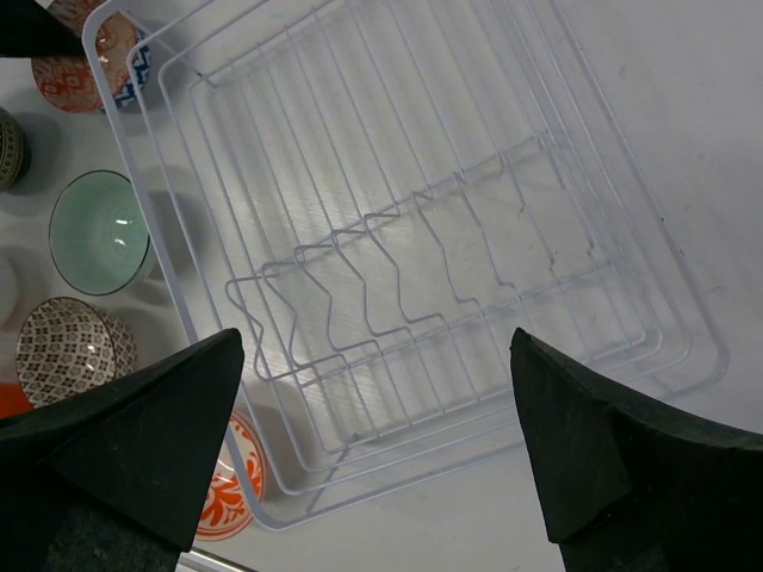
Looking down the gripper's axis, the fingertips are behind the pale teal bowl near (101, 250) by 9.2 in.
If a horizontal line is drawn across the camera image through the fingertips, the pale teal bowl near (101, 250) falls above it.
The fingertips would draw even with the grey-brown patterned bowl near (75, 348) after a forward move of 6.2 in.
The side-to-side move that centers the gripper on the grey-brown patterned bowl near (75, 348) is 12.0 in to the left.
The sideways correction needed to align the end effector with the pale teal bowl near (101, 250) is 11.1 in to the left.
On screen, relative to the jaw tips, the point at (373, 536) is lower.
